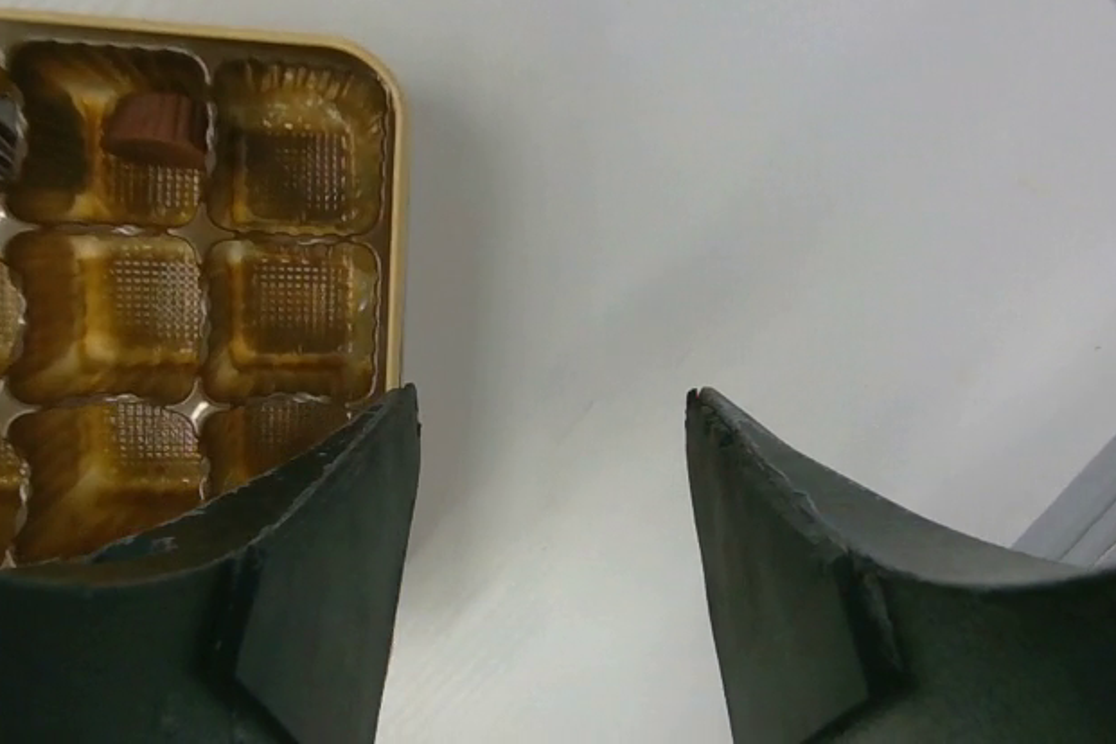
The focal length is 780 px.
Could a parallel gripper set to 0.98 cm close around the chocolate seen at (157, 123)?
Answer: No.
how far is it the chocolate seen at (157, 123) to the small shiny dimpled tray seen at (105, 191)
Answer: 2.6 cm.
